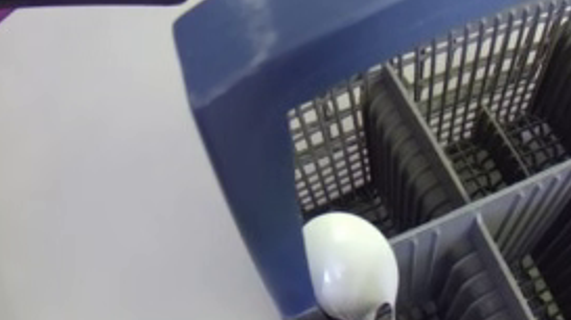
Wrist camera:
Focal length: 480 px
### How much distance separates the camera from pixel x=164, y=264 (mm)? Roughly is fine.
The z-distance from the camera to pixel x=164, y=264 is 273 millimeters.

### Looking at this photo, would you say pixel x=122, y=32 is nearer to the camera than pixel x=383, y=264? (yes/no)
no

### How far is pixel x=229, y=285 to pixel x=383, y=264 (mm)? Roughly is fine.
The real-world distance between pixel x=229, y=285 and pixel x=383, y=264 is approximately 153 millimeters.

